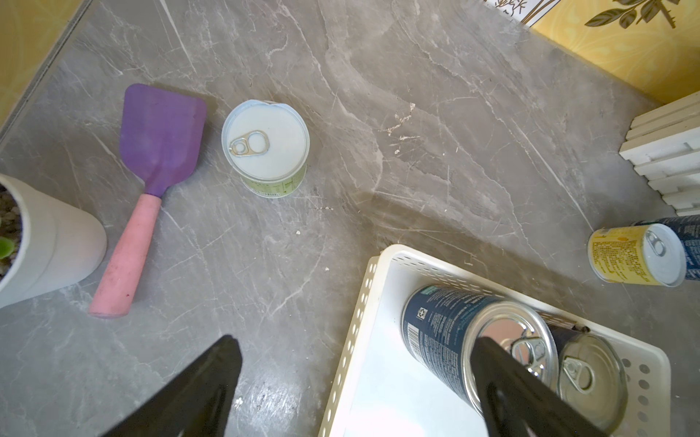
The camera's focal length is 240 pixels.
Along the gripper's pointing direction, would the green-labelled short can at (265, 148) lie beyond a 20 centimetres advance?
no
How far is the green-labelled short can at (265, 148) from the tool's pointing line, up or down, in the wrist camera image? Round it. Don't use digits.
up by four centimetres
gripper has to go right for the green-labelled short can at (265, 148)?
no
